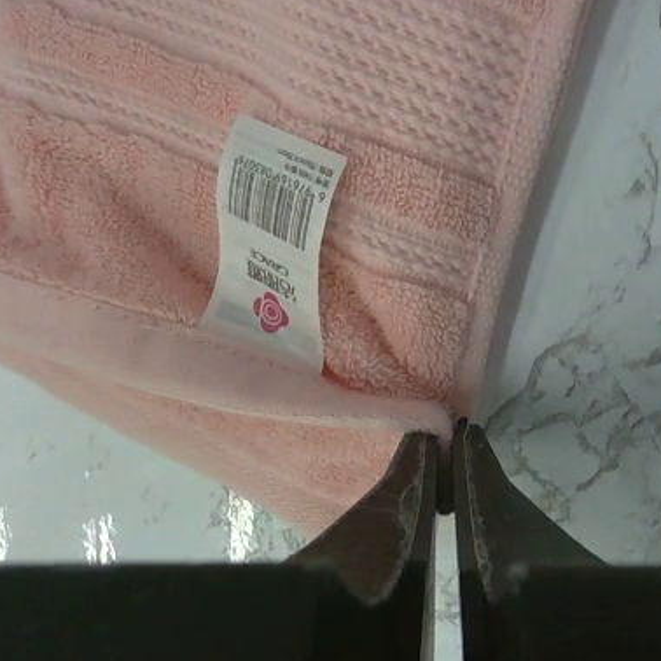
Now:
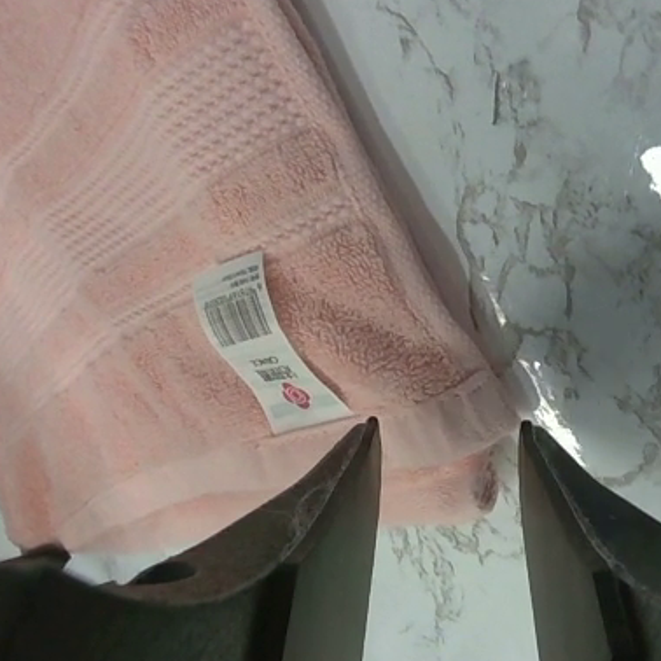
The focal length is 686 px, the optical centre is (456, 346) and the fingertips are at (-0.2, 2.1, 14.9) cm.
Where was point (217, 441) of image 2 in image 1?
[91, 287]
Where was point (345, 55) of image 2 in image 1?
[569, 138]
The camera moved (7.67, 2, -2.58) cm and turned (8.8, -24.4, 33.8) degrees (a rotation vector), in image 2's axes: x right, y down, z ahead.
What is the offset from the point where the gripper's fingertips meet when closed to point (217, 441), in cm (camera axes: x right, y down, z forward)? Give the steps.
Same point in image 1: (91, 287)
Lens distortion: small
Without the rotation = (91, 287) rotated by (-8.8, 24.4, -33.8) degrees = (450, 502)
Shift in x = 450 - 217 = 233 px
Pixels from centre = 450 - 456 = -6 px
Depth = (focal length * move right - pixels from centre * move ahead) / shift = (686 * 7.67 - (-6) * (-2.58)) / 233 = (5261.62 - 15.48) / 233 = 5246.14 / 233 = 22.5 cm
Right of the camera = (x - centre x) * depth / focal length = (217 - 456) * 22.5 / 686 = -7.8 cm
Down from the camera = (y - centre y) * depth / focal length = (441 - 346) * 22.5 / 686 = 3.1 cm
Offset = (right, down, depth) - fingertips = (-7.8, 3.1, 22.5) - (-0.2, 2.1, 14.9) = (-7.6, 1.0, 7.6) cm
Would the fingertips close on that exact spot? no
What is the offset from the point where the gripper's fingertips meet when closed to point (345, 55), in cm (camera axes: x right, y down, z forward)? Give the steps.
Same point in image 1: (569, 138)
Lens distortion: small
Without the rotation = (569, 138) rotated by (-8.8, 24.4, -33.8) degrees = (753, 106)
Shift in x = 753 - 345 = 408 px
Pixels from centre = 753 - 456 = 297 px
Depth = (focal length * move right - pixels from centre * move ahead) / shift = (686 * 7.67 - 297 * (-2.58)) / 408 = (5261.62 - (-766.26)) / 408 = 6027.88 / 408 = 14.8 cm
Right of the camera = (x - centre x) * depth / focal length = (345 - 456) * 14.8 / 686 = -2.4 cm
Down from the camera = (y - centre y) * depth / focal length = (55 - 346) * 14.8 / 686 = -6.3 cm
Offset = (right, down, depth) - fingertips = (-2.4, -6.3, 14.8) - (-0.2, 2.1, 14.9) = (-2.2, -8.4, -0.1) cm
Would the fingertips close on that exact spot? no
